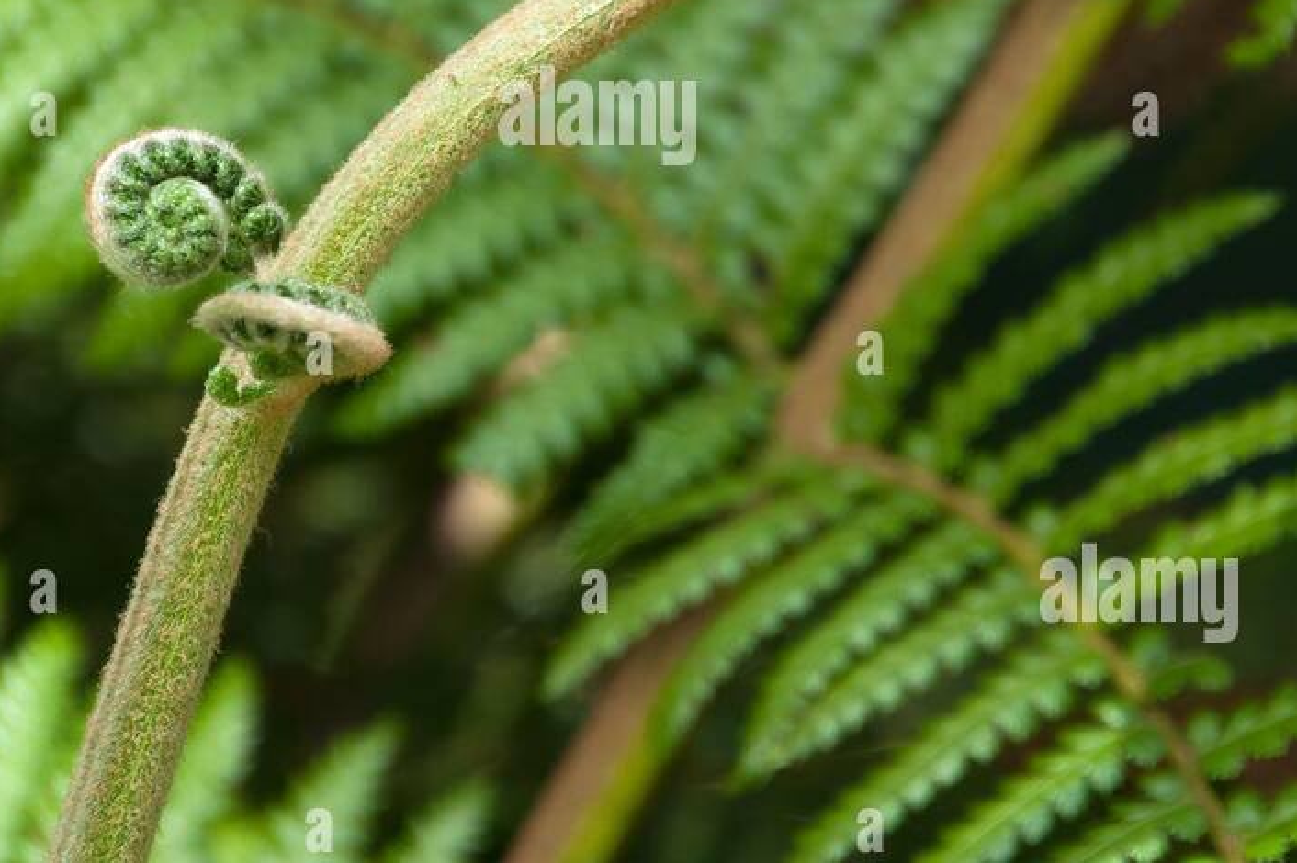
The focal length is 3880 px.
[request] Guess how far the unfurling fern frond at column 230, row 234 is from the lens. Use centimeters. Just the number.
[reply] 43.6
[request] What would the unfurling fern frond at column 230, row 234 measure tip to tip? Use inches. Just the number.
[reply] 1.5
